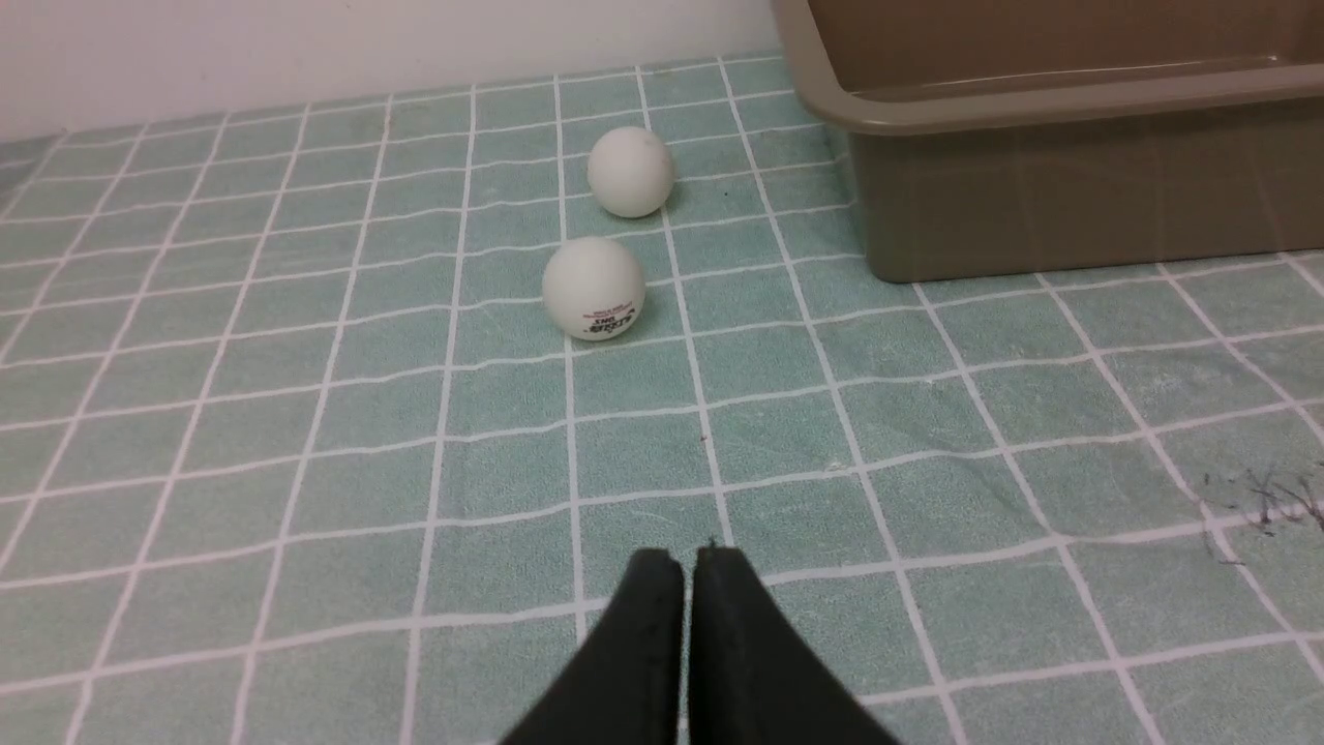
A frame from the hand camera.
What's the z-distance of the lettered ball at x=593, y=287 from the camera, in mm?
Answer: The lettered ball at x=593, y=287 sits about 345 millimetres away.
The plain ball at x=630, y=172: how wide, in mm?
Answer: 38 millimetres or so.
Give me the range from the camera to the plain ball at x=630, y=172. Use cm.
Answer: That's 41.0 centimetres.
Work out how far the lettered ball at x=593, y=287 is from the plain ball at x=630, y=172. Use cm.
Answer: It's about 8.8 centimetres.
